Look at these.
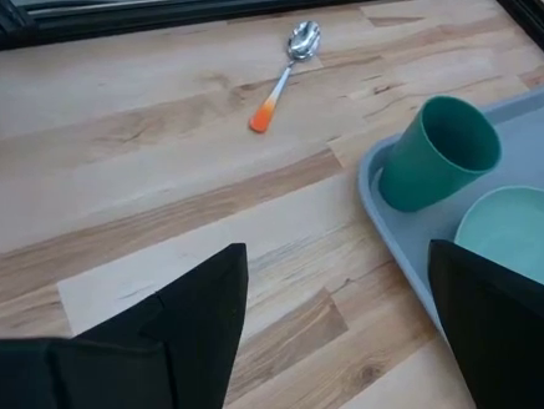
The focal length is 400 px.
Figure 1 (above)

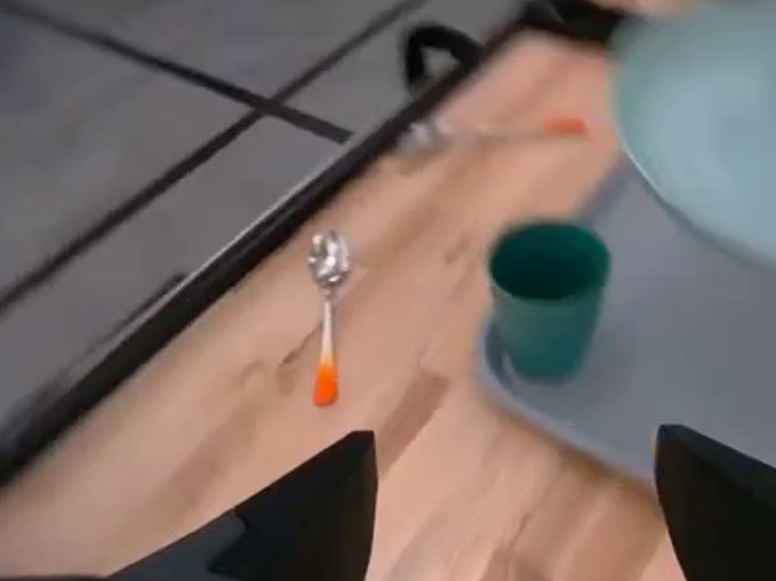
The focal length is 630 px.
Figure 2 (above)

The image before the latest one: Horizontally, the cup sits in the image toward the right.
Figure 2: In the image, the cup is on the right.
